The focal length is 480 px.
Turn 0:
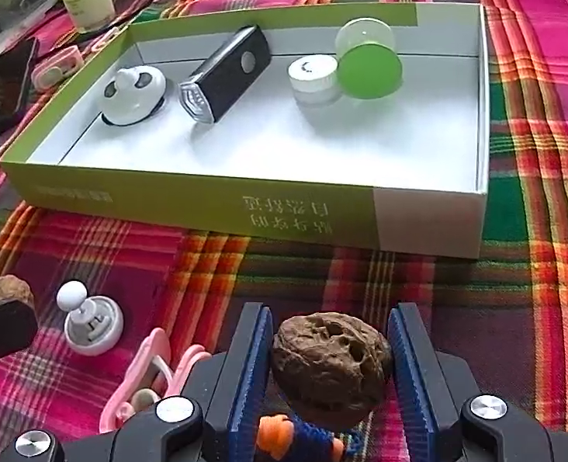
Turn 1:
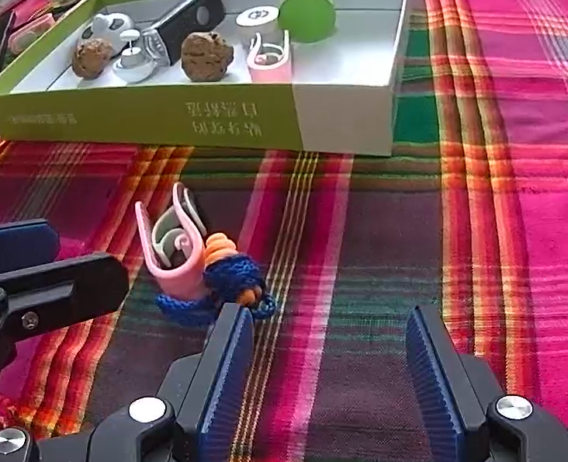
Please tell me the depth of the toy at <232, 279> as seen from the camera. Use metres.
Approx. 0.148 m.
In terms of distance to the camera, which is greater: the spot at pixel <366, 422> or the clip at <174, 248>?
The clip at <174, 248>.
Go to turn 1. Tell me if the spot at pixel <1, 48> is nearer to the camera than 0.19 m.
No.
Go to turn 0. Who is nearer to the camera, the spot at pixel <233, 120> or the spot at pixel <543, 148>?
The spot at pixel <543, 148>.
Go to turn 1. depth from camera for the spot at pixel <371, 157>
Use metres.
Approx. 0.197 m.
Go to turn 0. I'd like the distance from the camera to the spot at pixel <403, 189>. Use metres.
Approx. 0.151 m.
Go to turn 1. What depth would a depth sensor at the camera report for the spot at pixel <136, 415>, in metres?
Approx. 0.077 m.
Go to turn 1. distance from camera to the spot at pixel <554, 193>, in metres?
Approx. 0.166 m.
